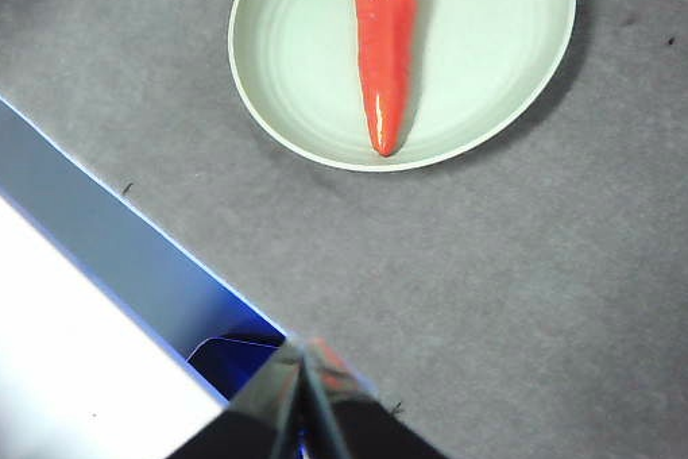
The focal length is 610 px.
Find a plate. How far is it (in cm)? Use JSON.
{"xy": [482, 35], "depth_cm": 35.6}
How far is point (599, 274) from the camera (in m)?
0.307
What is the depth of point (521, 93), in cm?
32.8
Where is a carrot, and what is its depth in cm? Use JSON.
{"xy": [385, 30], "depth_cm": 34.1}
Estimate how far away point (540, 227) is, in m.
0.321
